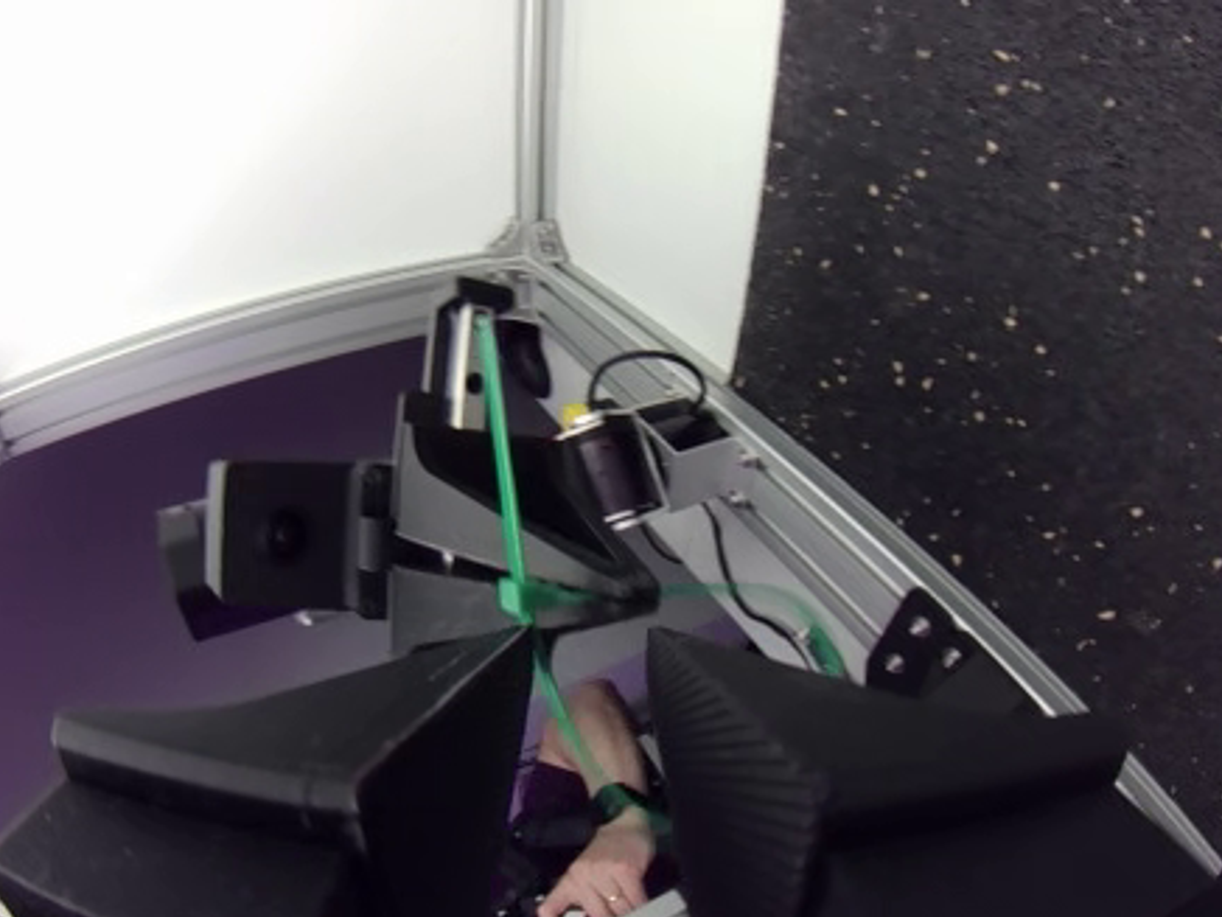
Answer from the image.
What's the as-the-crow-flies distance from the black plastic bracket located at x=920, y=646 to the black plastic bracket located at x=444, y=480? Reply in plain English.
distance from the black plastic bracket located at x=920, y=646 to the black plastic bracket located at x=444, y=480 is roughly 31.9cm
